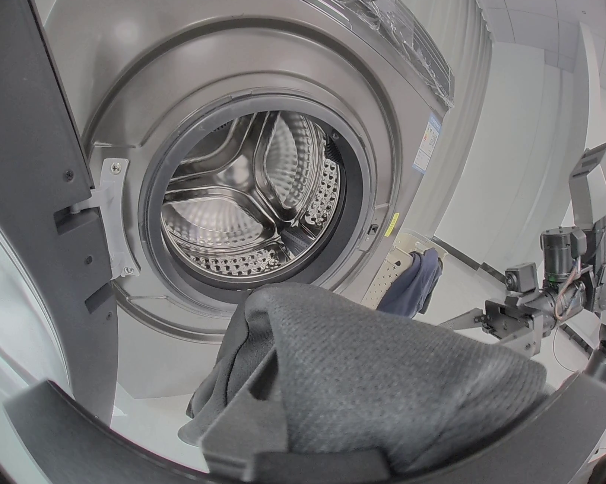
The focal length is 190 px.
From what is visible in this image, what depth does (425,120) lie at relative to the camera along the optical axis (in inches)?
10.58

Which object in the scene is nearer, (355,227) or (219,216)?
(355,227)

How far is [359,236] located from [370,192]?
0.085 m

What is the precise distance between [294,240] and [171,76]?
0.462m

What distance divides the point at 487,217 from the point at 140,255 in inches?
108.05

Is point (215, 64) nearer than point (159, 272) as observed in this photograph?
Yes

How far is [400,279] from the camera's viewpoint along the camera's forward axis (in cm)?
62.8

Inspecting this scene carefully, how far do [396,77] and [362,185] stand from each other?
0.560 feet

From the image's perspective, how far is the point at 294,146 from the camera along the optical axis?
50.9 cm

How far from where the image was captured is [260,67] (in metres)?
0.139

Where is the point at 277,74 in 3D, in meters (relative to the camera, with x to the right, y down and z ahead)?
(-0.026, -0.164, 0.149)

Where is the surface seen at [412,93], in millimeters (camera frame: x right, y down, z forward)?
(170, -228, 222)

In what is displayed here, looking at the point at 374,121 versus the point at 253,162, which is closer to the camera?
the point at 374,121

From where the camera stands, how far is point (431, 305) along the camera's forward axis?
100.6cm

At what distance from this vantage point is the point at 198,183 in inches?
16.63

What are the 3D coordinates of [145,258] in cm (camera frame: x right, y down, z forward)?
(-17.6, 2.1, 18.1)

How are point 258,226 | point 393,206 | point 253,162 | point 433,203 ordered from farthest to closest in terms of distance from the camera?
point 433,203
point 258,226
point 253,162
point 393,206

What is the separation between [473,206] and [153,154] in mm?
2703

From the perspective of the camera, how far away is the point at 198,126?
0.141 metres

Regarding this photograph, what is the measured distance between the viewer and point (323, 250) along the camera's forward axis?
0.396 m

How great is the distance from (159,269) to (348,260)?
0.315 metres

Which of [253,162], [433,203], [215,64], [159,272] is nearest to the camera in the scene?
[215,64]

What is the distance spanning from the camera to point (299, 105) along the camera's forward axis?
0.172 m
